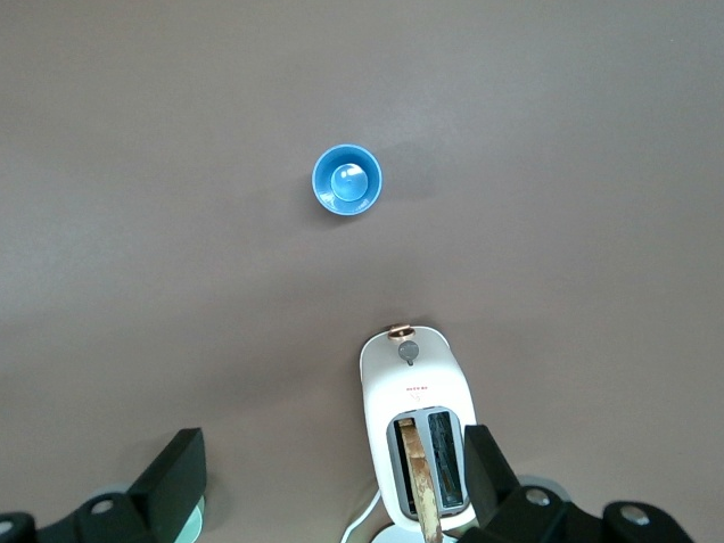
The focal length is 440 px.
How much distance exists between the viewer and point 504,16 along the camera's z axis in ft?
1.896

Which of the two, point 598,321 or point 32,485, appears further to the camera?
point 32,485

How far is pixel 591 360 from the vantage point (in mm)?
661

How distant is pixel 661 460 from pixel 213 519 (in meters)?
0.731

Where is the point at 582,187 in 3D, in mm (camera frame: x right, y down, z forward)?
(310, -119, 615)

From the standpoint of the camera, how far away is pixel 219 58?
59.0cm

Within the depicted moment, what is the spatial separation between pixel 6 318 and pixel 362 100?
2.049ft

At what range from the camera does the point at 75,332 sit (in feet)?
2.193

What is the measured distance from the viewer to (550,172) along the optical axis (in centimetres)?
61.2

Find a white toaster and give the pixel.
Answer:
[421,437]

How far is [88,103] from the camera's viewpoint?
602 mm

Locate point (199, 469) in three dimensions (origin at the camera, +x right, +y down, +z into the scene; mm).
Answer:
(-55, 67, 147)

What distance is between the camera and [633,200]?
0.617m

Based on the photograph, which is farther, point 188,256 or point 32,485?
point 32,485

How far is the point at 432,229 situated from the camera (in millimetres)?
630

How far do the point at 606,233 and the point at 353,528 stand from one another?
0.607 meters

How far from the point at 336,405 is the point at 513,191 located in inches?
16.25
